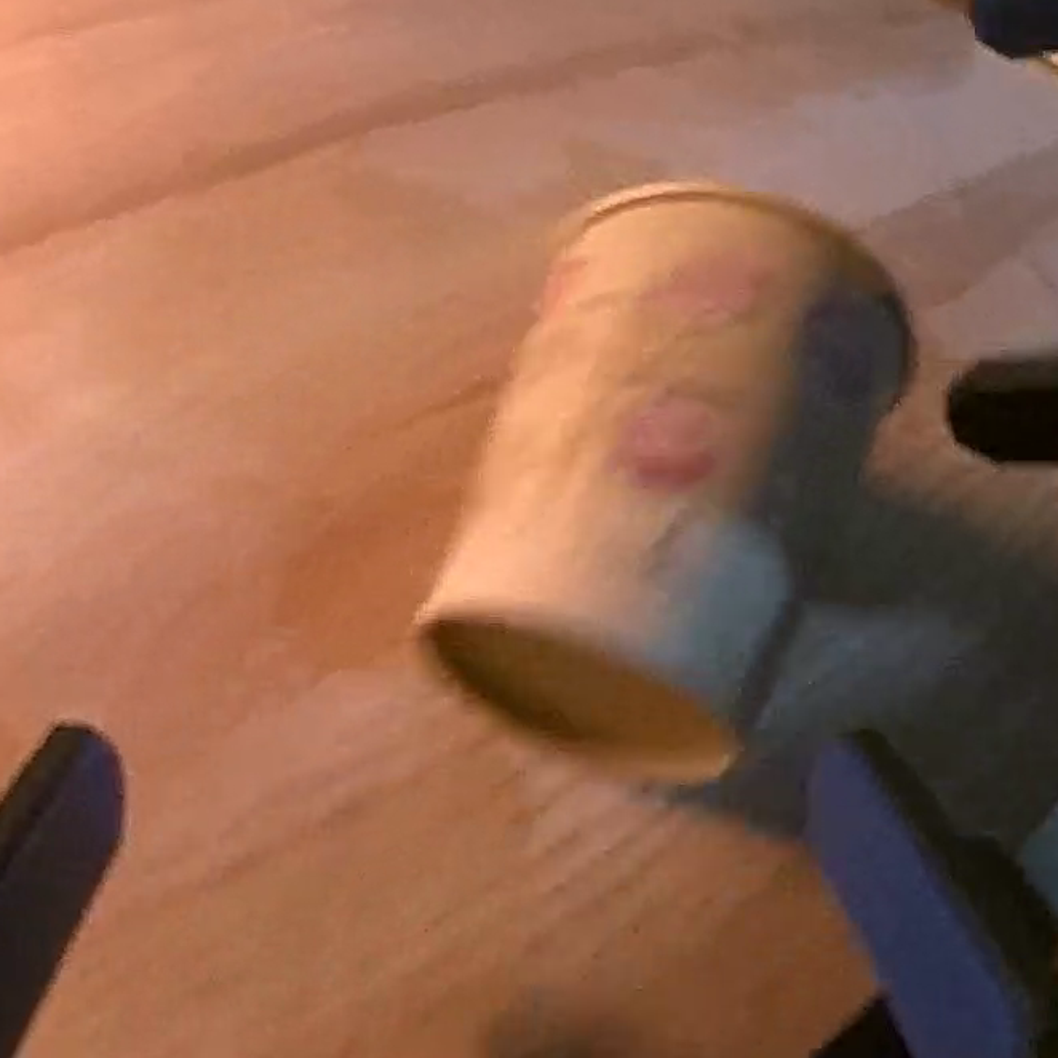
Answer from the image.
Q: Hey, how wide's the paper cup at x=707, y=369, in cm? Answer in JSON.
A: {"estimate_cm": 5.6}
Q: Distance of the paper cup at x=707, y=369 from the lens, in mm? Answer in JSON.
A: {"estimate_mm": 138}
